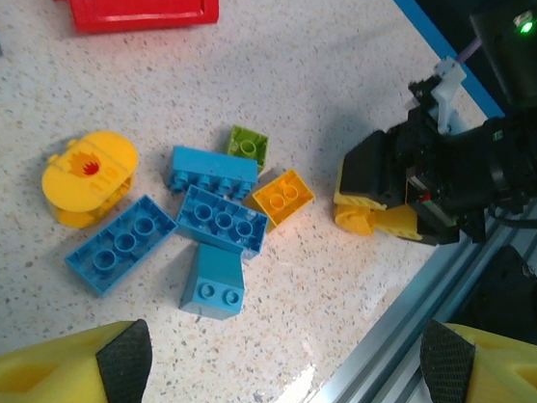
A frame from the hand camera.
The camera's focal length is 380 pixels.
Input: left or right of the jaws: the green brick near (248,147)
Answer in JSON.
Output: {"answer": "left"}
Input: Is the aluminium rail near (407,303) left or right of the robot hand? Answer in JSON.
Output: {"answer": "right"}
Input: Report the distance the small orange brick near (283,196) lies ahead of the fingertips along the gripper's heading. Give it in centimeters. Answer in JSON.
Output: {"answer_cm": 20.7}
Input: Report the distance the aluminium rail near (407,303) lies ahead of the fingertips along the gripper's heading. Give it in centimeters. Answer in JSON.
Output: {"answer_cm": 19.9}
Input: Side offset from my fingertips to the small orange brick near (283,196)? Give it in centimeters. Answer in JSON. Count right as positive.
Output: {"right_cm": -0.3}
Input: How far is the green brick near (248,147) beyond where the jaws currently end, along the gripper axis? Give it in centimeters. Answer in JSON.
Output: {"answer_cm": 22.8}
